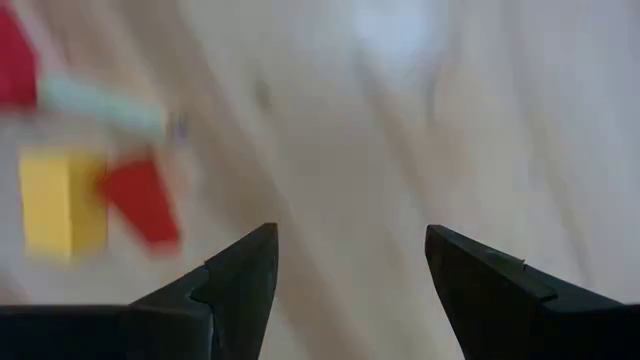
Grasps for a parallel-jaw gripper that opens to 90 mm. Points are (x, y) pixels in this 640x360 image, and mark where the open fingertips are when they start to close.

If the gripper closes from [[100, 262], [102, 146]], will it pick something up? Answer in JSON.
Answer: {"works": true}

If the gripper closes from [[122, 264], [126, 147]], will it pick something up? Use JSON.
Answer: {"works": false, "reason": "slips"}

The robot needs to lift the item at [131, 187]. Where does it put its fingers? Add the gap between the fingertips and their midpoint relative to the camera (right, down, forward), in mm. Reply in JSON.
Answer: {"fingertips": [[88, 138], [101, 261]], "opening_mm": 82, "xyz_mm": [-146, 13, 205]}

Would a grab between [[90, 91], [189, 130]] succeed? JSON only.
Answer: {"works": false, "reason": "finger_hits_object"}

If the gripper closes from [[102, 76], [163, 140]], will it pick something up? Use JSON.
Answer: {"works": false, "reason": "finger_hits_object"}

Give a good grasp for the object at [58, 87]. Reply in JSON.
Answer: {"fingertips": [[119, 135], [126, 74]]}

